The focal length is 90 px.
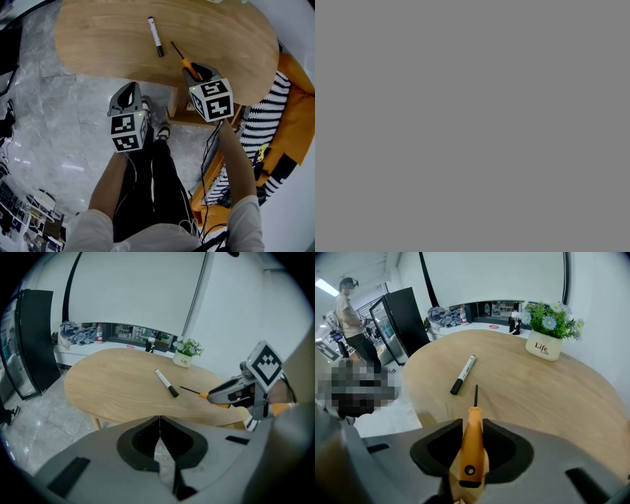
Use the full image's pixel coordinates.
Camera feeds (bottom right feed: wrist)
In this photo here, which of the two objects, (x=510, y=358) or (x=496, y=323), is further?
(x=496, y=323)

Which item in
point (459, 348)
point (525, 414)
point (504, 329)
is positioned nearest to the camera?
point (525, 414)

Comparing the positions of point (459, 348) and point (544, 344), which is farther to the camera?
point (459, 348)

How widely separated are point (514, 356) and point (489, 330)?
29.1 cm

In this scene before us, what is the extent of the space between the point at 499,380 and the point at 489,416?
90 millimetres

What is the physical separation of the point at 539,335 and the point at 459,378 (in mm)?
268

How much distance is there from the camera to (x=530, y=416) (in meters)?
0.13

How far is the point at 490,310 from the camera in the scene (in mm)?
1031

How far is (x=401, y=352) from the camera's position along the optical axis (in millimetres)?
1711

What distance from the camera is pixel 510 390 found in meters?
0.18

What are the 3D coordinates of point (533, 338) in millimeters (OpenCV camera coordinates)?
(197, -125, 228)

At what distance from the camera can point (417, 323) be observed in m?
0.97

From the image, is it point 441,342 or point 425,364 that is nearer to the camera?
point 425,364

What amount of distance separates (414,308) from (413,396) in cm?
132.7

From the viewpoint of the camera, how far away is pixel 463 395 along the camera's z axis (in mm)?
186

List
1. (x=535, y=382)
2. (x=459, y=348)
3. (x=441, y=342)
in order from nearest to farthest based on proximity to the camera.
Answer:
(x=535, y=382) → (x=459, y=348) → (x=441, y=342)

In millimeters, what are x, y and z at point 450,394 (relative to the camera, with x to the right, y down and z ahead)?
(-50, 38, 191)

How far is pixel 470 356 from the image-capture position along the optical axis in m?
0.29

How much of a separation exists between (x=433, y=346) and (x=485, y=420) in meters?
0.43

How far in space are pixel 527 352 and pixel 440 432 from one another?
32.7cm

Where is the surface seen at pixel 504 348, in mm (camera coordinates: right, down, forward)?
(120, -113, 304)

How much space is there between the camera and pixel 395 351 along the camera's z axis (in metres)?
1.60

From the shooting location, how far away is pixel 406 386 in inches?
9.06
